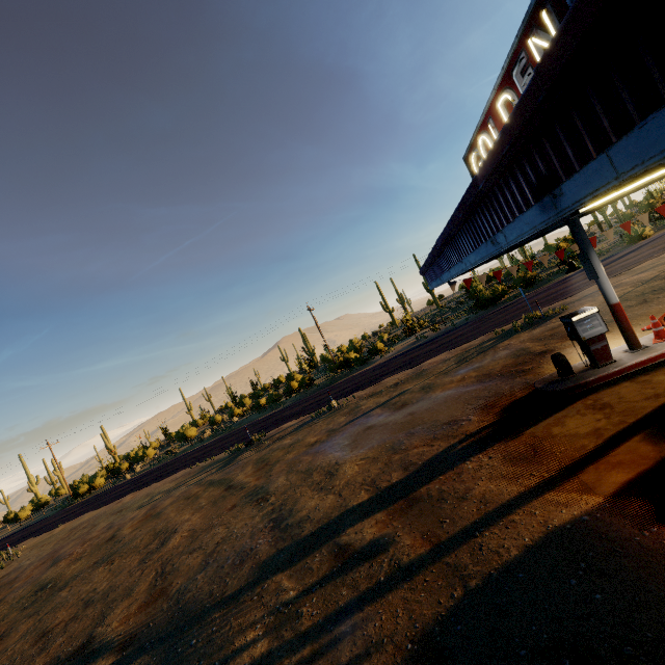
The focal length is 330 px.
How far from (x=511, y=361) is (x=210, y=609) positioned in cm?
1239

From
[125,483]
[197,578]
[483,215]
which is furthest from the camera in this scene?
[125,483]

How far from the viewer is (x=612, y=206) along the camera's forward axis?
4388cm

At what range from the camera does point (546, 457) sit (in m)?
6.58

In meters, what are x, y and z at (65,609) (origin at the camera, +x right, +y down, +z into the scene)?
(-8.63, 8.97, 10.77)

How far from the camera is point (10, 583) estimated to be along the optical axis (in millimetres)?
17547

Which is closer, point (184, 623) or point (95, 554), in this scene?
point (184, 623)

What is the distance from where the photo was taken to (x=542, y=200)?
2605 mm

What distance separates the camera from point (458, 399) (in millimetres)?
11953

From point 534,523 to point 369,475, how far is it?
4.94m

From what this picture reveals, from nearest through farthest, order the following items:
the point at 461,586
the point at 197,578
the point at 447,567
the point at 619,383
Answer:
1. the point at 461,586
2. the point at 447,567
3. the point at 619,383
4. the point at 197,578

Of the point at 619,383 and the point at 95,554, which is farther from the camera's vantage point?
the point at 95,554

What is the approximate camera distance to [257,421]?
103 ft

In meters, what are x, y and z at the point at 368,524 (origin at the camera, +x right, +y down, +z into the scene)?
(0.77, 4.13, 7.16)

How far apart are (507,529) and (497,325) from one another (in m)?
16.9

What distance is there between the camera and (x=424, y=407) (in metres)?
12.8

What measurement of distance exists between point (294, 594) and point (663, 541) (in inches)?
223

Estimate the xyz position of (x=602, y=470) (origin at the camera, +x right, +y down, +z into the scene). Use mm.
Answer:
(4514, 2305, 5566)

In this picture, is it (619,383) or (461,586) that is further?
(619,383)

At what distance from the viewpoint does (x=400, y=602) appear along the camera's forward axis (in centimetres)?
495

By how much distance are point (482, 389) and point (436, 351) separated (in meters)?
9.72

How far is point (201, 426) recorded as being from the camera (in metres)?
65.4

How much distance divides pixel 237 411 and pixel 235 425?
966cm
